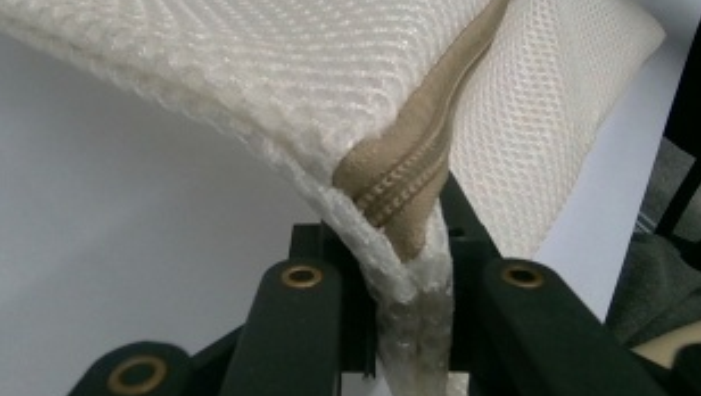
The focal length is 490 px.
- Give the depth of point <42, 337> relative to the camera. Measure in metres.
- approximately 0.098 m
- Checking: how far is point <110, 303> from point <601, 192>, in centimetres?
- approximately 17.8 cm
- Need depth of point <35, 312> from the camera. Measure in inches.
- approximately 3.9 in
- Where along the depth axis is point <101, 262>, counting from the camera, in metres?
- approximately 0.109 m
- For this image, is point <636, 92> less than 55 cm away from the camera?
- yep
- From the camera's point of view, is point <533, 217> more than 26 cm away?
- nope
